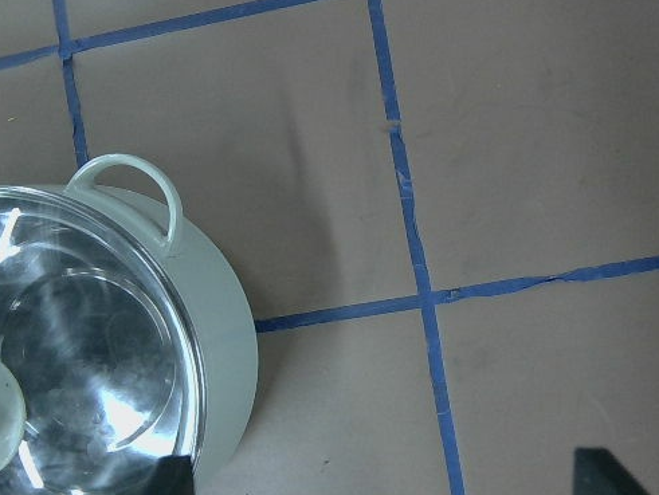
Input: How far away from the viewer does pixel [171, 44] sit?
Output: About 47.6 cm from the camera.
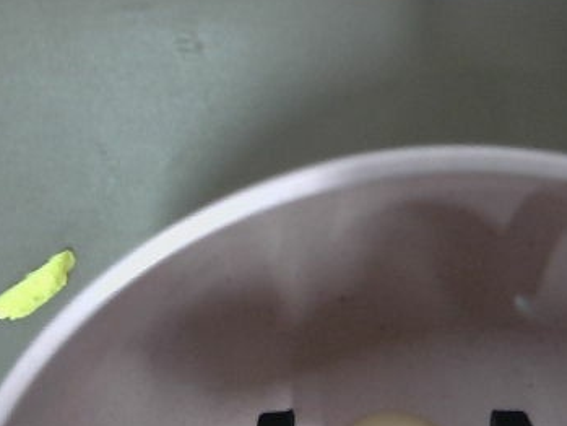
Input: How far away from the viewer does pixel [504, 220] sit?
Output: About 14.9 cm from the camera.
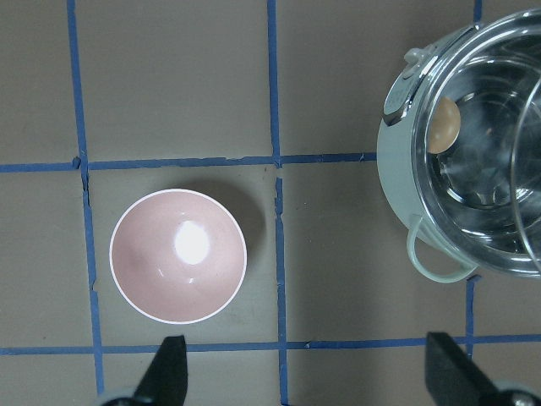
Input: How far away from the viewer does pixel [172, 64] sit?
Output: About 47.1 cm from the camera.
